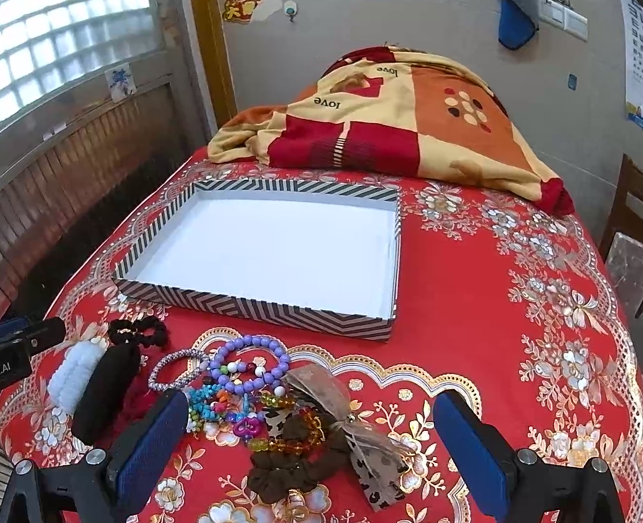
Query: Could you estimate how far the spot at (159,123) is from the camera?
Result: 63 cm
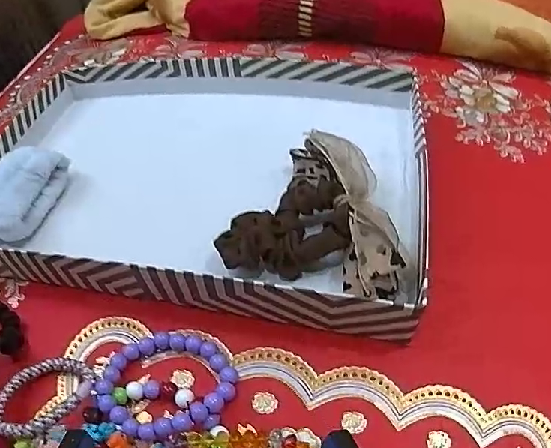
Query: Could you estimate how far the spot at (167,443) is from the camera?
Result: 19 cm
